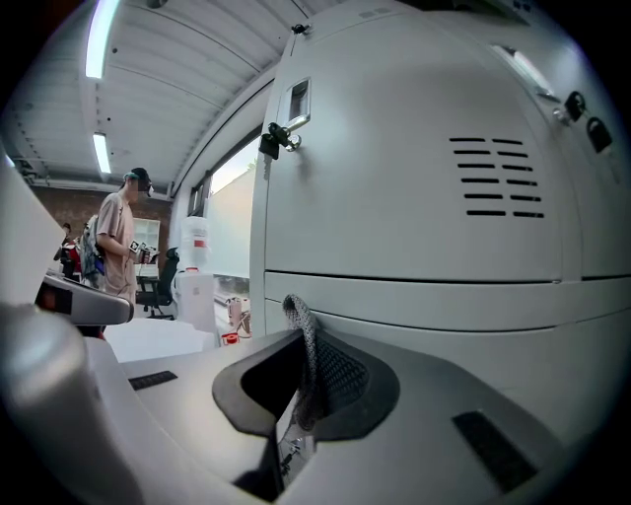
How far off is the spot at pixel [208, 343] from whoever took this picture? Answer: Around 40.9 centimeters
How far off is the spot at pixel [363, 217] from whoever took this picture? Answer: Around 10.3 centimeters
How far off is the narrow grey meshed strip at [309, 340] from whoever took this picture? Answer: Around 9.6 centimeters
How far off is the spot at pixel [219, 231] from whoever took this picture? Answer: Around 184.8 centimeters
How far off is the spot at pixel [333, 126] from whoever took this picture? Answer: Around 11.6 centimeters
How far off is the spot at pixel [297, 335] from whoever took this picture? Answer: Around 9.4 centimeters
Depth comparison between the spot at pixel [299, 137] and the spot at pixel [198, 317]: which is farther? Answer: The spot at pixel [198, 317]
Measure the straight-line distance from the narrow grey meshed strip at [309, 340] to the spot at pixel [333, 126]. Answer: Around 18.5 centimeters
